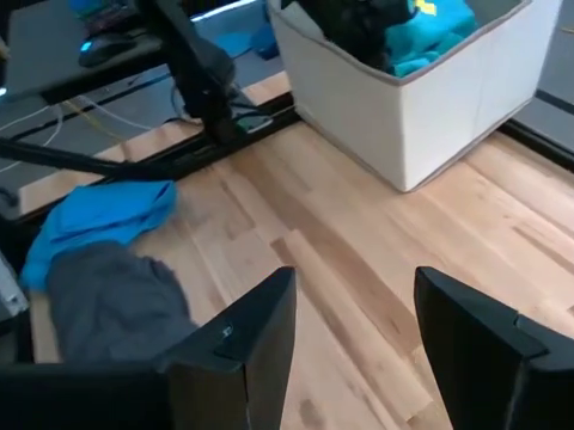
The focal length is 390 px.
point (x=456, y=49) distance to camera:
40.4 cm
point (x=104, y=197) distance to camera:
61.6 cm
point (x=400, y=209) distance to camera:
54.1 cm
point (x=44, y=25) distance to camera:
118.3 cm
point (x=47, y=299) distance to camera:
56.9 cm
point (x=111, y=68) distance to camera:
93.7 cm
